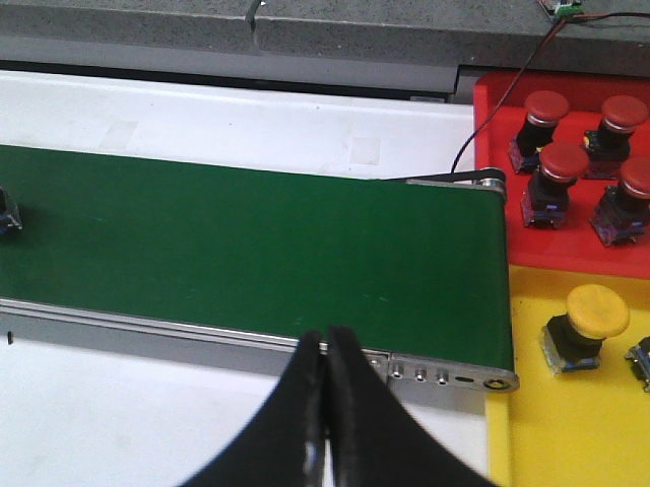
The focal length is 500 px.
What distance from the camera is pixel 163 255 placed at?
0.374 m

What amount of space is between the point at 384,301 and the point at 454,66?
0.995ft

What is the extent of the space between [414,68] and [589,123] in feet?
0.635

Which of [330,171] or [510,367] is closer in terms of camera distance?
[510,367]

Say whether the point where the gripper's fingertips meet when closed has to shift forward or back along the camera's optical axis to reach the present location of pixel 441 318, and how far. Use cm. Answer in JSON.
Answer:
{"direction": "forward", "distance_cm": 21.7}

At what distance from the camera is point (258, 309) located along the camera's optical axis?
1.126ft

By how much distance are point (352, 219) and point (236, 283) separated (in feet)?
0.334

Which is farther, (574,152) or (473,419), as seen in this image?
(574,152)

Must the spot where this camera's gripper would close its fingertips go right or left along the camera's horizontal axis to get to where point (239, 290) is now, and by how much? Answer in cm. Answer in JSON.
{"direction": "left", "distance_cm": 6.1}

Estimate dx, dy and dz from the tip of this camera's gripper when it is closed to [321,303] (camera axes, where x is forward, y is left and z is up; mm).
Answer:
(228, 3, -18)

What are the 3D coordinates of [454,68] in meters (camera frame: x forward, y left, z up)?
(0.537, -0.142, 0.174)

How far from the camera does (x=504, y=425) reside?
0.333 m

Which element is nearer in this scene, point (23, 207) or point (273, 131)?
point (23, 207)

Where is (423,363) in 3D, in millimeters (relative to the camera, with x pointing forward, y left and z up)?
(316, -64, -83)

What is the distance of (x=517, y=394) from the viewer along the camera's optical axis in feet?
1.212

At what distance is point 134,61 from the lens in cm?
60.8

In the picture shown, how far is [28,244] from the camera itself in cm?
38.8

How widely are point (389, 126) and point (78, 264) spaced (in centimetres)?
34.1

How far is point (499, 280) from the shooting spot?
1.146 feet

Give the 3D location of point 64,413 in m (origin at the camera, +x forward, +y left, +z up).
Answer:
(0.376, 0.192, -0.135)

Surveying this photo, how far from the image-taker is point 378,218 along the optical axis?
0.387m

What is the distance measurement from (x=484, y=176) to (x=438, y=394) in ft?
0.577

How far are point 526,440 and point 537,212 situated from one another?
0.191 m

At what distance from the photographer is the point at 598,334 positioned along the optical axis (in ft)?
1.042

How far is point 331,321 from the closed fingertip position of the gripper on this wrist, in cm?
22.1

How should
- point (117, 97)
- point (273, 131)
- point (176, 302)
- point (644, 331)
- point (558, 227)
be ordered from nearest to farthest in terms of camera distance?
point (176, 302) < point (644, 331) < point (558, 227) < point (273, 131) < point (117, 97)

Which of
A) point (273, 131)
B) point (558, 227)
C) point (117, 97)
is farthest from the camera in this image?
point (117, 97)
